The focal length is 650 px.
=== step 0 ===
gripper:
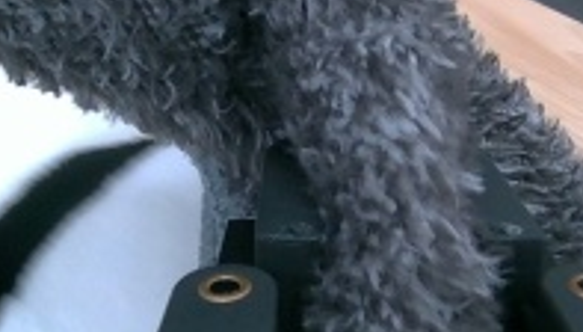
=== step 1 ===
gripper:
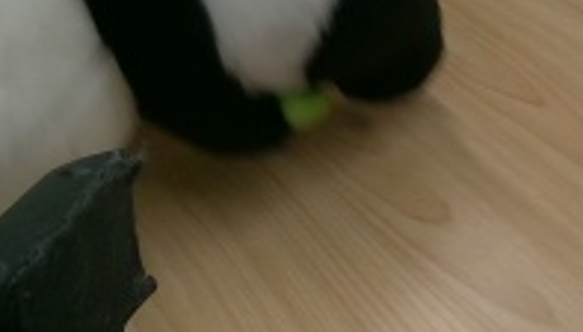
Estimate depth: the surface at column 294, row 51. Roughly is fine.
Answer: Approximately 20 centimetres
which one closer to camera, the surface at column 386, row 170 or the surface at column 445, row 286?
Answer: The surface at column 445, row 286
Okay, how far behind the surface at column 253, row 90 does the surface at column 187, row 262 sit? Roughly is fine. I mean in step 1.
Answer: Approximately 4 centimetres
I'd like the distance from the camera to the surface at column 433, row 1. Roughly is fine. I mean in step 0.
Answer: Approximately 8 centimetres
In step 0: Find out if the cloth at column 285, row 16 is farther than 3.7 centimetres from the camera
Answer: Yes
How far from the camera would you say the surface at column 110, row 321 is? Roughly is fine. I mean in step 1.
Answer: Approximately 9 centimetres
